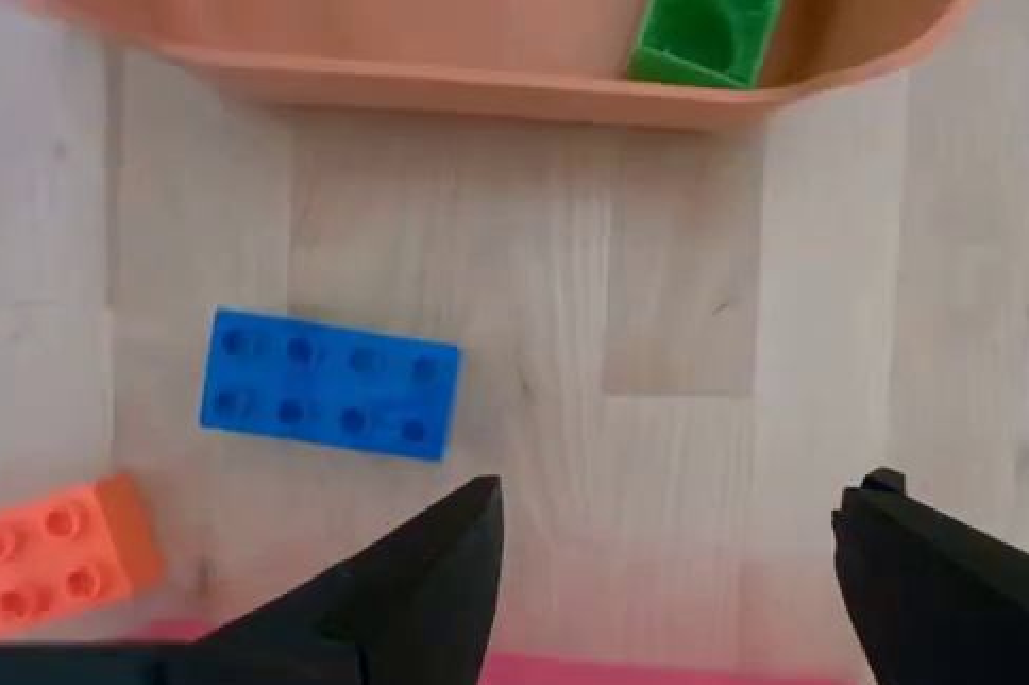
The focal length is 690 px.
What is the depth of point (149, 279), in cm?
19.2
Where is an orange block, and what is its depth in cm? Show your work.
Location: (20, 556)
Edges: (12, 507), (44, 619)
Apparent span = √((44 − 12)² + (619 − 507)²) = 116 px
Physical span ≈ 3.0 cm
Distance = focal length × physical span ÷ apparent span = 690 × 3.0 ÷ 116 = 17.8 cm
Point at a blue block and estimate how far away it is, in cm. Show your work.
Location: (330, 386)
Edges: (204, 366), (454, 404)
Apparent span = √((454 − 204)² + (404 − 366)²) = 253 px
Physical span ≈ 6.4 cm
Distance = focal length × physical span ÷ apparent span = 690 × 6.4 ÷ 253 = 17.5 cm
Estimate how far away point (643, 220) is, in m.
0.21
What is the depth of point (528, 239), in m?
0.20
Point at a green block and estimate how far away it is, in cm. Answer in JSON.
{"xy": [704, 37], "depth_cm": 18.2}
